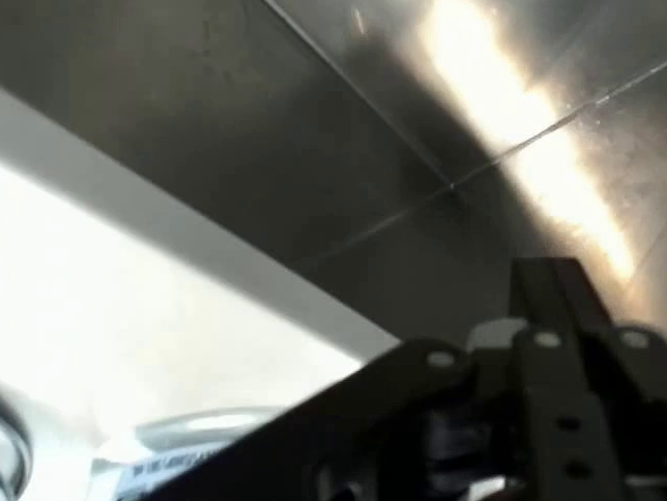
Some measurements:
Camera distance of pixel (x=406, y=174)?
I'd estimate 40.7 cm.
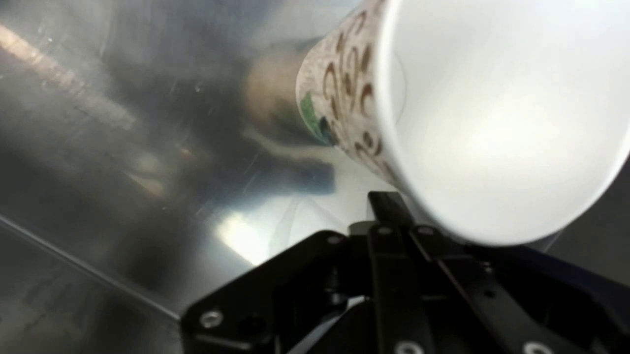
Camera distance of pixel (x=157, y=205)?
I'd estimate 17.6 cm.
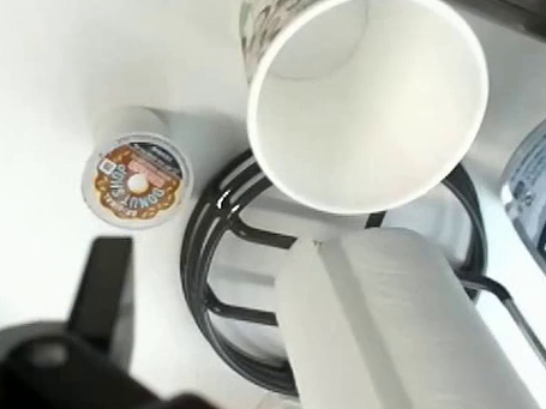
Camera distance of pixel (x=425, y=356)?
I'd estimate 34.6 cm.
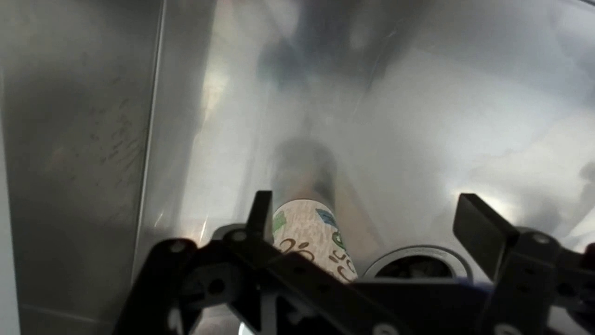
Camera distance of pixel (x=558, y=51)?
I'd estimate 24.9 cm.
